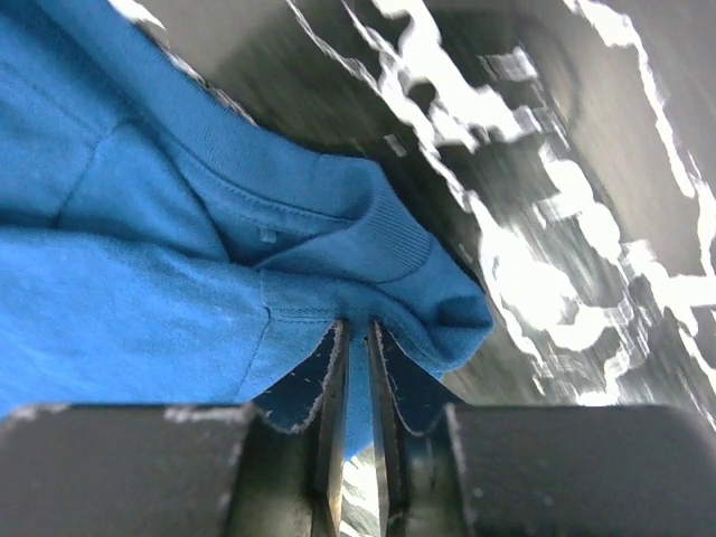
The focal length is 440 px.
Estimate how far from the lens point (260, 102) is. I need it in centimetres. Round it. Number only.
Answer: 12
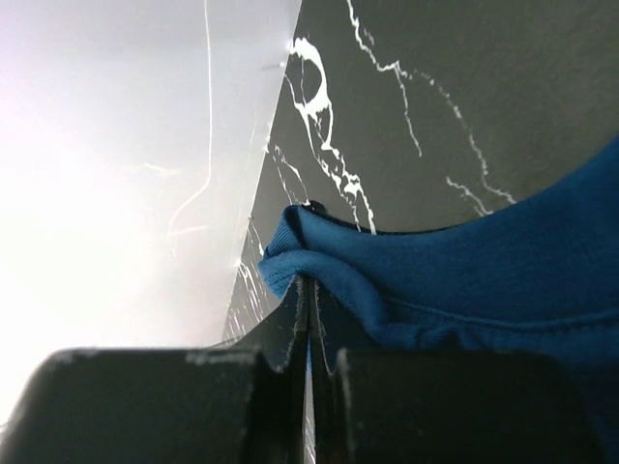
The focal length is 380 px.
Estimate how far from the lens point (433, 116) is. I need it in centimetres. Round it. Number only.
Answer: 8
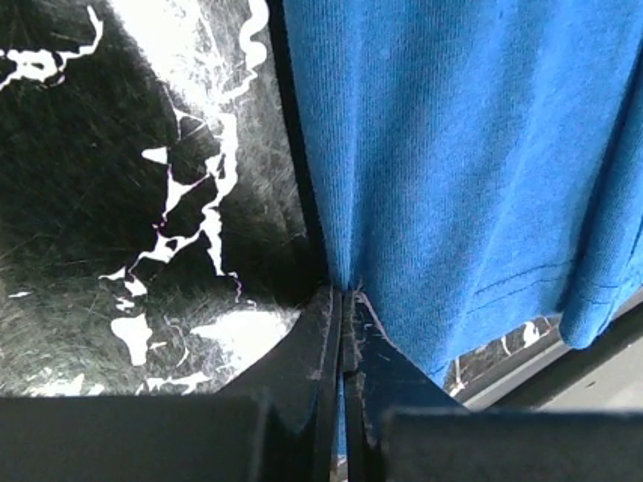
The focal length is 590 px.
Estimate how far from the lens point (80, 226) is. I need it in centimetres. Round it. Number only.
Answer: 11
